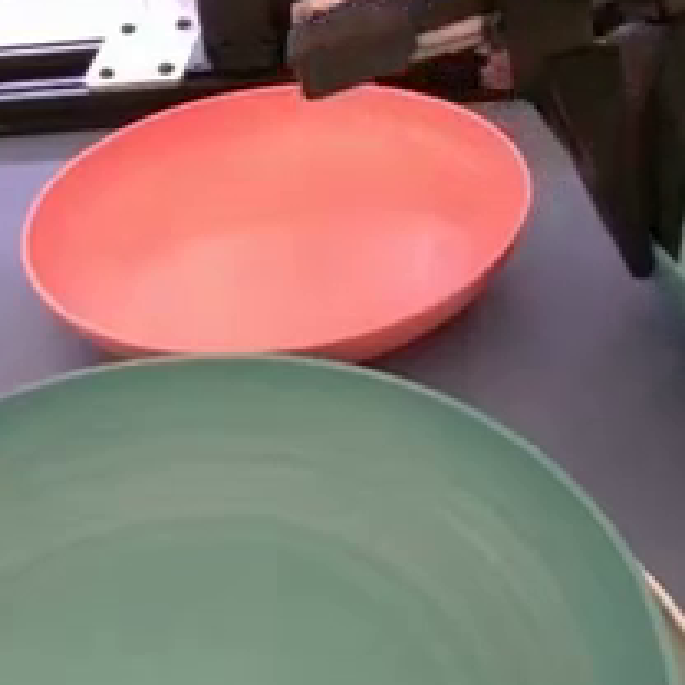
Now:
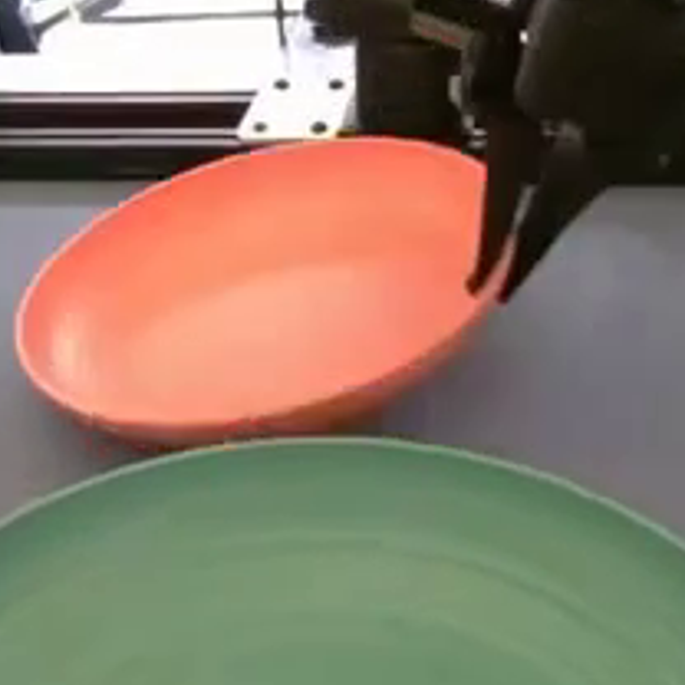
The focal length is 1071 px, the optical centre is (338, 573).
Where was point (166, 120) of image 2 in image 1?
[13, 74]
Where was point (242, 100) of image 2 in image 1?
[89, 48]
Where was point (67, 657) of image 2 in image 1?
out of view
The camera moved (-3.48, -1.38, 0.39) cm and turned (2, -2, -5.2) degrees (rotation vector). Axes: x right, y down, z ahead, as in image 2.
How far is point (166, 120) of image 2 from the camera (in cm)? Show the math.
Match in image 1: (13, 74)
Lens distortion: small
With the camera's turn undone = (13, 74) rotated by (-2, 2, 5.2) degrees = (102, 98)
Disparity in x = 102 − 166 = -64 px
Pixels from centre = 102 − 338 = -236 px
Depth = (focal length × move right − pixels from centre × move ahead) ÷ disparity = (1071 × (-3.48) − (-236) × 0.39) ÷ (-64) = (-3727.08 − (-92.04)) ÷ (-64) = -3635.04 ÷ (-64) = 56.8 cm
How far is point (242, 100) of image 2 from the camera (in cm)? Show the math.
Match in image 1: (89, 48)
Lens distortion: small
With the camera's turn undone = (89, 48) rotated by (-2, 2, 5.2) degrees = (177, 79)
Disparity in x = 177 − 242 = -65 px
Pixels from centre = 177 − 338 = -161 px
Depth = (focal length × move right − pixels from centre × move ahead) ÷ disparity = (1071 × (-3.48) − (-161) × 0.39) ÷ (-65) = (-3727.08 − (-62.79)) ÷ (-65) = -3664.29 ÷ (-65) = 56.4 cm
